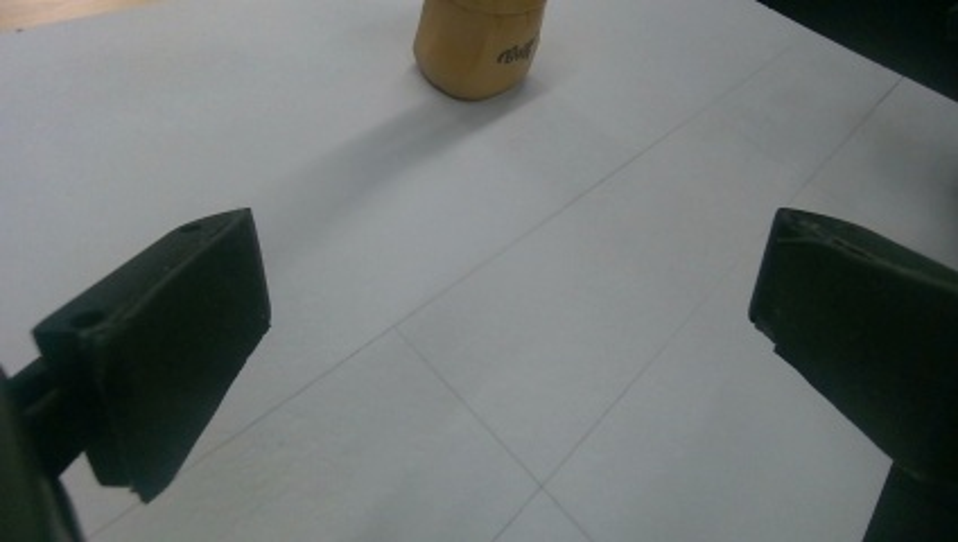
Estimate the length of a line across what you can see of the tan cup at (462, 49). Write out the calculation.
True span ≈ 7.9 cm
Edge pixels: (414, 49), (534, 49)
Apparent span = 534 - 414 = 120 px
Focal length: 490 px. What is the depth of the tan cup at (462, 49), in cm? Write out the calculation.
Distance from the camera = focal length * true span / apparent span = 490 * 7.9 / 120 = 32.3 cm
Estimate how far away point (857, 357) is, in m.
0.07
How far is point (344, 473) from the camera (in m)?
0.18
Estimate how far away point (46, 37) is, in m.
0.29
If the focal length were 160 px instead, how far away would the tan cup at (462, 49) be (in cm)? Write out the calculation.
Distance from the camera = focal length * true span / apparent span = 160 * 7.9 / 120 = 10.5 cm
